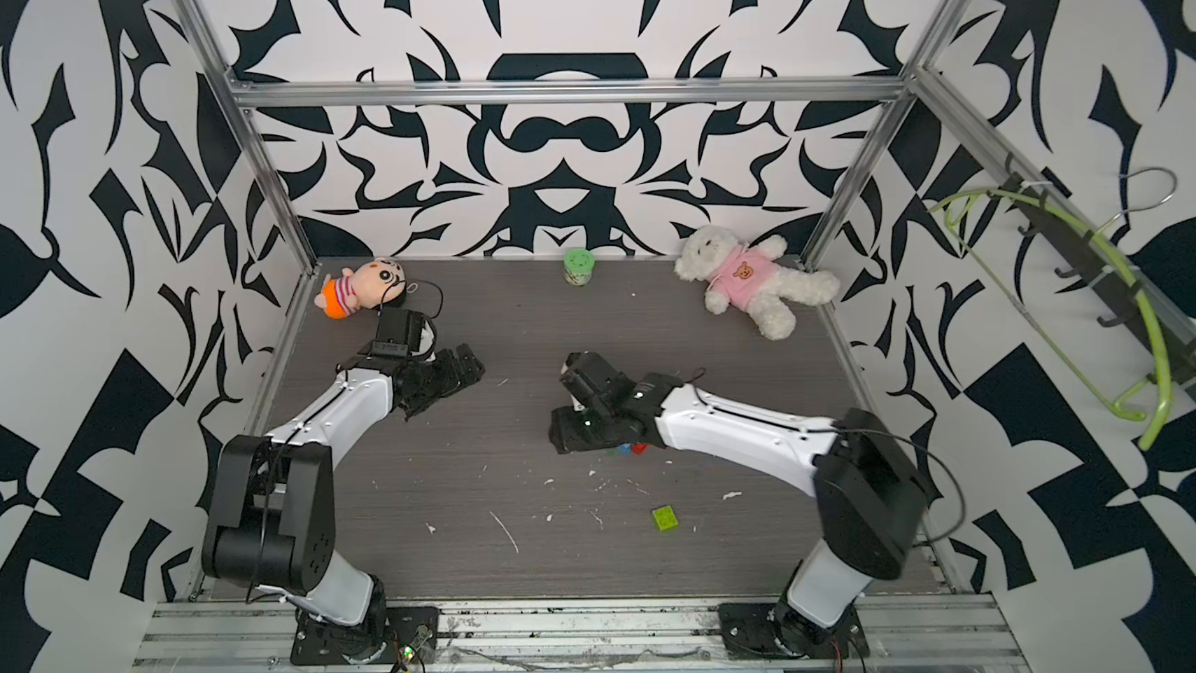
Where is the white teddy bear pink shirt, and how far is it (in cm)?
(747, 278), 108.5 cm
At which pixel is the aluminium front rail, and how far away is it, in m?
(922, 639), 0.751 m
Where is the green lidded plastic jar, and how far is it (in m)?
(579, 262), 1.155 m
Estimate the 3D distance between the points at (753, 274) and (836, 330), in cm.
25.4
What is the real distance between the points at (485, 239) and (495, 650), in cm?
81.0
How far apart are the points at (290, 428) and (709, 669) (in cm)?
64.7
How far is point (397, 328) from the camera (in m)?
0.730
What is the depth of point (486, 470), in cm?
91.4
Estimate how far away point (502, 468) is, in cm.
91.4
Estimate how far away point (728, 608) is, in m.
0.773
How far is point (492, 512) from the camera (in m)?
0.867
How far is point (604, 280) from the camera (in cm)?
119.1
